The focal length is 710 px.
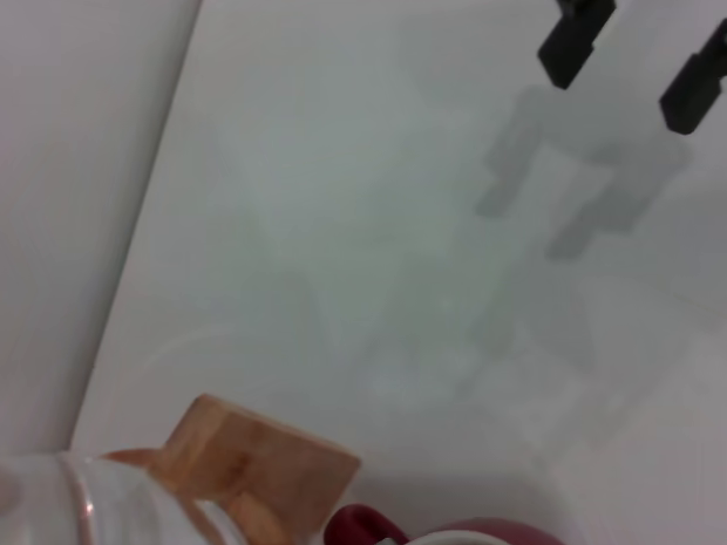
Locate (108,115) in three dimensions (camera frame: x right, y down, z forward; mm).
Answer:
(-159, -98, 446)

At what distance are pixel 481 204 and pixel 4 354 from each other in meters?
0.270

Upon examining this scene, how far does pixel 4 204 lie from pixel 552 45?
0.292m

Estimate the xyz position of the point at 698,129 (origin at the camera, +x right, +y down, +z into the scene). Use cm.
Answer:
(16.3, -7.0, 35.5)

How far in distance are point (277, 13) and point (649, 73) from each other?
24.1cm

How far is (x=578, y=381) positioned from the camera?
33.3 centimetres

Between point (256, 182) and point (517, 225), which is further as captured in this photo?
point (256, 182)

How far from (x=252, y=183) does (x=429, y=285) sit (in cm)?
13.6

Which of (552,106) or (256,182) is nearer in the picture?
(552,106)

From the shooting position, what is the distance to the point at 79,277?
42.9cm

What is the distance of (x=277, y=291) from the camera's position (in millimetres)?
407

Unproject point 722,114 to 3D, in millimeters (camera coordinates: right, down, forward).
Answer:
(175, -77, 354)

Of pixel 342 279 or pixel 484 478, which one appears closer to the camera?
pixel 484 478

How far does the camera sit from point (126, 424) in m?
0.409

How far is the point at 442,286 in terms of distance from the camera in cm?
37.3

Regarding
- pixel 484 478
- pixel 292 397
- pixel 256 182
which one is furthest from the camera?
pixel 256 182

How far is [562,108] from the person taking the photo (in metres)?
0.384

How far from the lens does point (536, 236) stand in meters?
0.364

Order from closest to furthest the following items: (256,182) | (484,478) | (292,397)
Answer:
(484,478) < (292,397) < (256,182)

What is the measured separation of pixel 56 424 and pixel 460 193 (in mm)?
267

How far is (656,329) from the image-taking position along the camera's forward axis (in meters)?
0.329

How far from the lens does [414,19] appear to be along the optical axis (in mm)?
439
